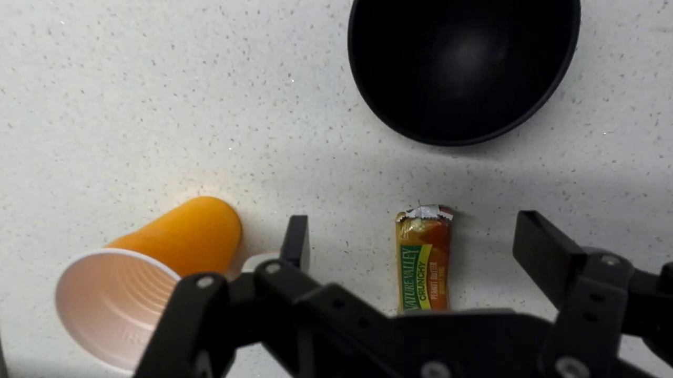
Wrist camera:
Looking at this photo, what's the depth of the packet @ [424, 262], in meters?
Seen from the camera, the packet @ [424, 262] lies at a depth of 0.299 m.

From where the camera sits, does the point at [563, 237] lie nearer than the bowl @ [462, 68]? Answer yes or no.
yes

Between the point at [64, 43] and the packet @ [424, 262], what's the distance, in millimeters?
The Euclidean distance from the point at [64, 43] to the packet @ [424, 262] measures 320 mm.

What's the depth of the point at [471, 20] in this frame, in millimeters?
The depth of the point at [471, 20] is 257 mm.

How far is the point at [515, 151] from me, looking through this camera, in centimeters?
The point at [515, 151] has a depth from the camera of 28.9 cm.

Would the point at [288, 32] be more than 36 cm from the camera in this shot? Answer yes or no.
no

